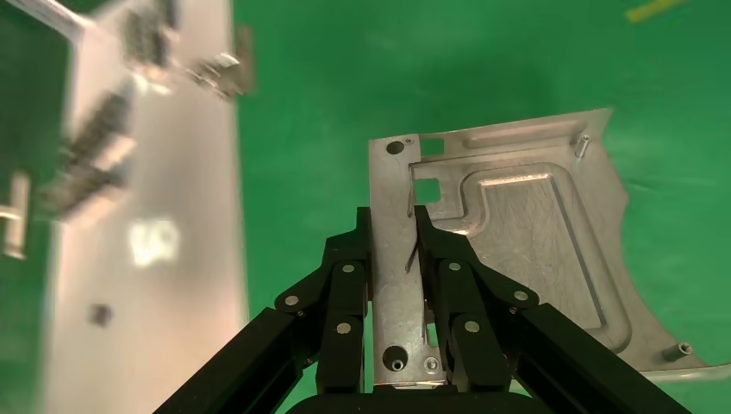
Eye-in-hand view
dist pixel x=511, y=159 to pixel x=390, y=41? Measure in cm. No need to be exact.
15 cm
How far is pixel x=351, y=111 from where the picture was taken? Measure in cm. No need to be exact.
29 cm
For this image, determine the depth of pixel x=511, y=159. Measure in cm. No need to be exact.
20 cm
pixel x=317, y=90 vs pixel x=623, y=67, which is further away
pixel x=317, y=90
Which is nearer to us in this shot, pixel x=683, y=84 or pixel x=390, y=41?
pixel x=683, y=84
